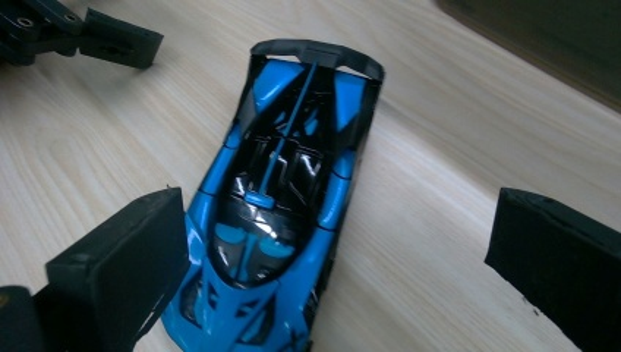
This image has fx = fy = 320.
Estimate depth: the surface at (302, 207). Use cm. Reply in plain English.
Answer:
Maybe 13.1 cm.
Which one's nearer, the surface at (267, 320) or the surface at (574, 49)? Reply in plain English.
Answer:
Looks like the surface at (267, 320).
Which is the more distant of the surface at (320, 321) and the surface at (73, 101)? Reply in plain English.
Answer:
The surface at (73, 101).
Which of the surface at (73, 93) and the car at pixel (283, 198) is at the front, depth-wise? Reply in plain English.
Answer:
That would be the car at pixel (283, 198).
